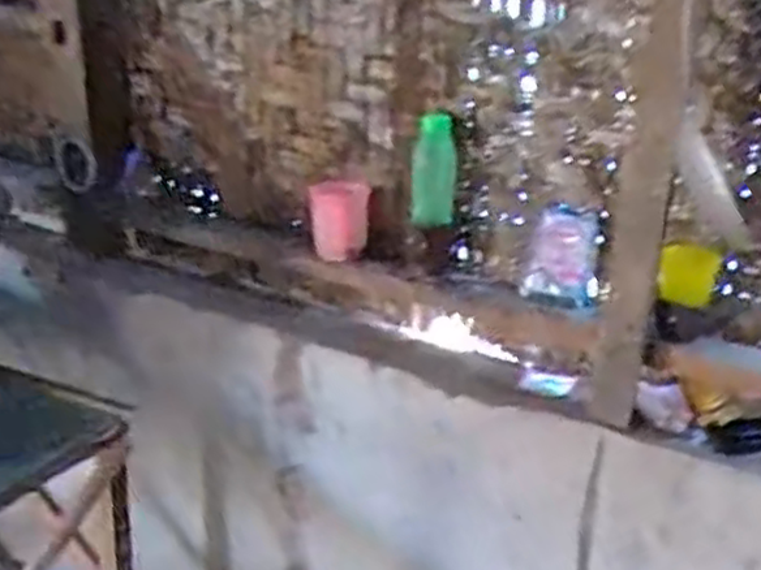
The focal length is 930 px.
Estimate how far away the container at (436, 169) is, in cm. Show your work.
Endpoints: (436, 111), (432, 227)
True size ≈ 17.6 cm
Apparent size = sqrt((436 - 432)^2 + (227 - 111)^2) = 116 px
Distance from the camera = focal length * true size / apparent size = 930 * 17.6 / 116 = 141.1 cm
